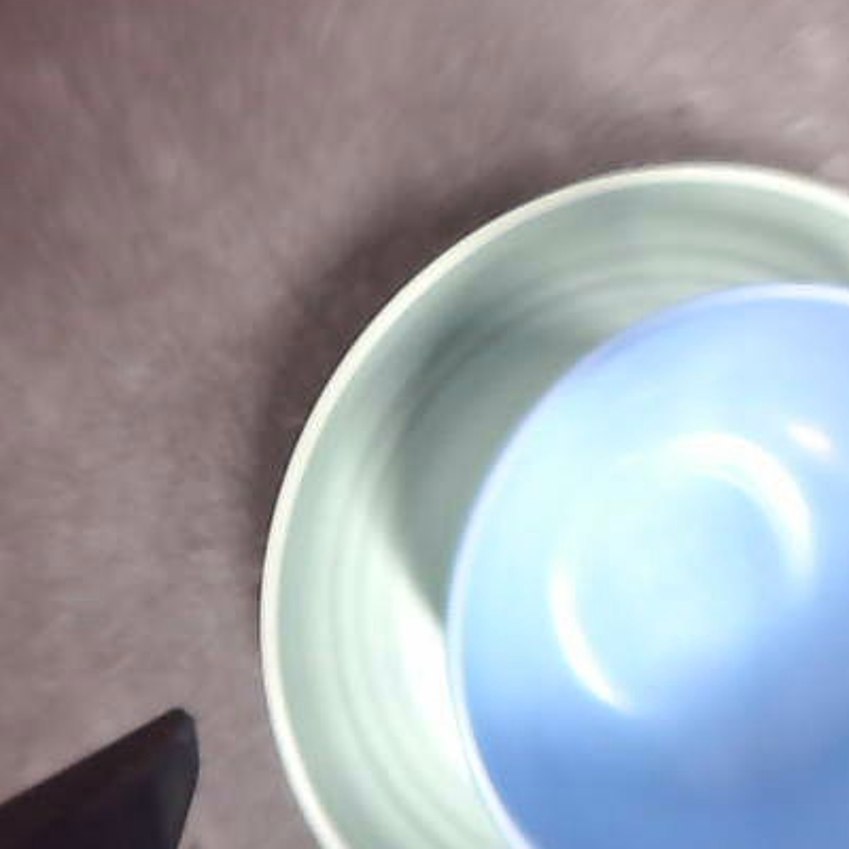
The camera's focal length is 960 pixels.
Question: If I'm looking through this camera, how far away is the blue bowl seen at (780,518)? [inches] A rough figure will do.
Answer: Around 10 inches.

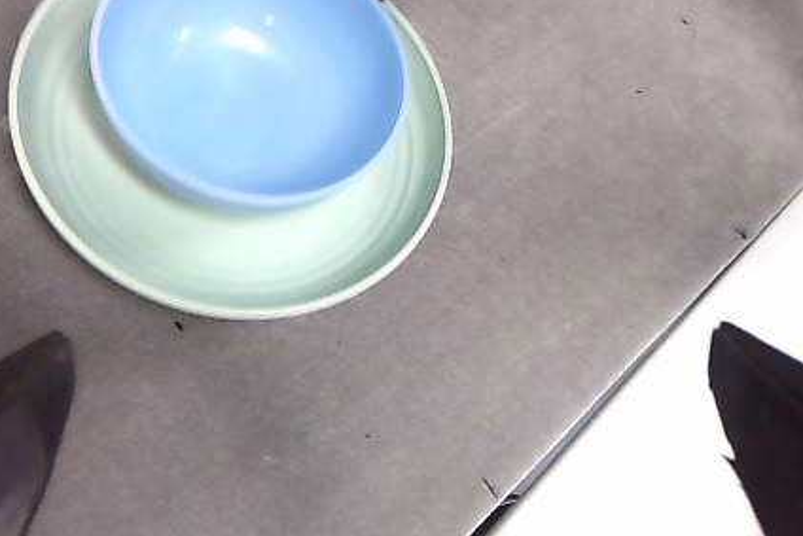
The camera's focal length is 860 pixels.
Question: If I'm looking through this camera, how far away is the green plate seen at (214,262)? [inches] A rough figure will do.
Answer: Around 16 inches.

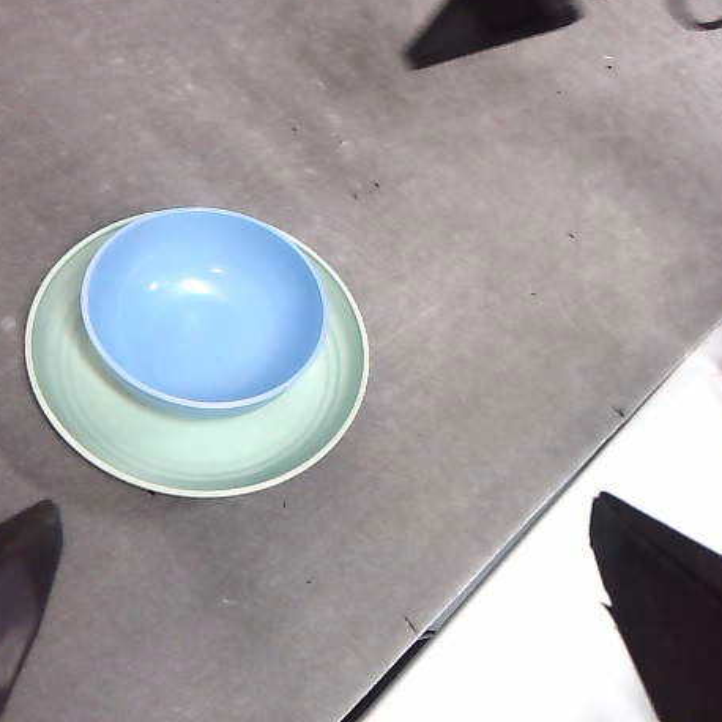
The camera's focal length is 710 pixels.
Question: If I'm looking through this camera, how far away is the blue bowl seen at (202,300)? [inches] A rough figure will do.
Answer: Around 18 inches.

